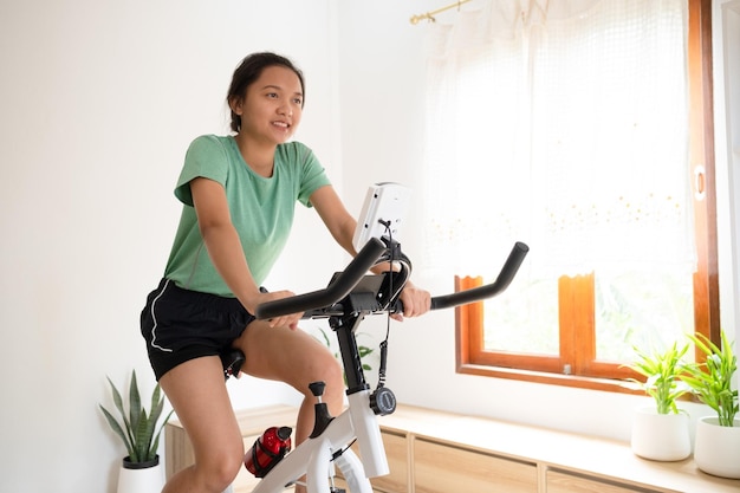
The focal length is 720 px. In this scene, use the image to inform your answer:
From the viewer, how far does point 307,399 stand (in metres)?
1.85

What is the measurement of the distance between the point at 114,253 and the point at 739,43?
2.73m

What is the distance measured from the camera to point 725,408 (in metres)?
2.48

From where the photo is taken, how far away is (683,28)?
8.71ft

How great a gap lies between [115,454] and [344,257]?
1707 millimetres

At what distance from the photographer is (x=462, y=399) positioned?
356 cm

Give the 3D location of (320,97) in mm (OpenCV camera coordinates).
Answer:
(-294, -891, 4297)

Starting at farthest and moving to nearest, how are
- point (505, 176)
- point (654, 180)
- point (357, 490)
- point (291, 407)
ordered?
point (291, 407) → point (505, 176) → point (654, 180) → point (357, 490)

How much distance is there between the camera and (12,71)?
3.16 meters

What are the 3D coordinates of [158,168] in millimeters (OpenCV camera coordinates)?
(-1047, -387, 3562)

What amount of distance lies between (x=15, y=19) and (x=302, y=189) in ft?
6.53

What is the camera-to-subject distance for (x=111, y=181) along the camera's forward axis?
11.2 ft

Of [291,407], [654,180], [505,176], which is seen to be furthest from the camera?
[291,407]

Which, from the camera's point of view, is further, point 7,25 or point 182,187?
point 7,25

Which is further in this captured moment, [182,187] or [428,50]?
[428,50]

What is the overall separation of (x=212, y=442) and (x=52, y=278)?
186cm

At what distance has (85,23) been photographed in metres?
3.38

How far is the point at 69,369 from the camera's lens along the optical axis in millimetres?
3234

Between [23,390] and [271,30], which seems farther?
[271,30]

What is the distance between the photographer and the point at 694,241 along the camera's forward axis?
103 inches

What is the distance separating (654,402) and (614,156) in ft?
3.25

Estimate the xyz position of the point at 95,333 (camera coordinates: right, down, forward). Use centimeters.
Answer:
(-127, 40, 332)

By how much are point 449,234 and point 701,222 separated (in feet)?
3.76
